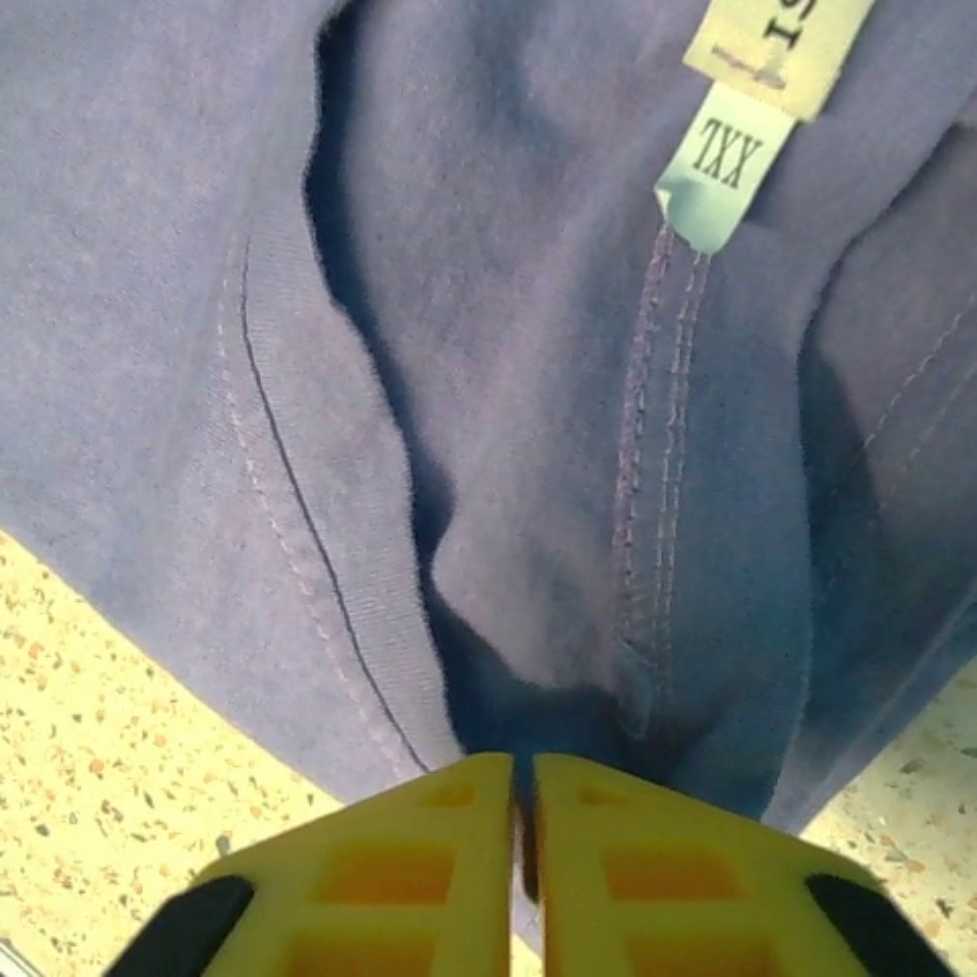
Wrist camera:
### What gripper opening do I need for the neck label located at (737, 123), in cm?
1.1 cm

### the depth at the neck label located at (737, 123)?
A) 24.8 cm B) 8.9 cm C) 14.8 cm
B

